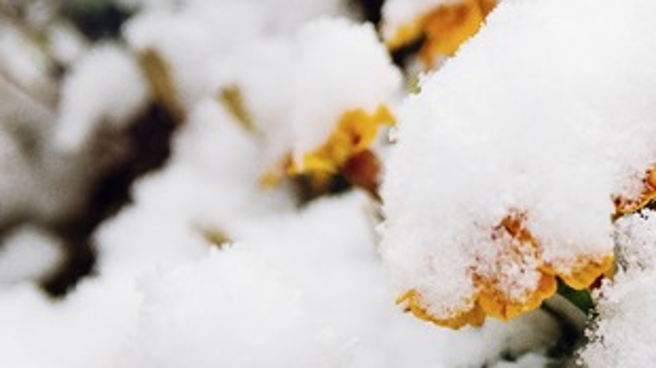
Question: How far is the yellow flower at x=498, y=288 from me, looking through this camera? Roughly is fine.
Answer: 35 cm

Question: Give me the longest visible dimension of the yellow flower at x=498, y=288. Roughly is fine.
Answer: 5 cm

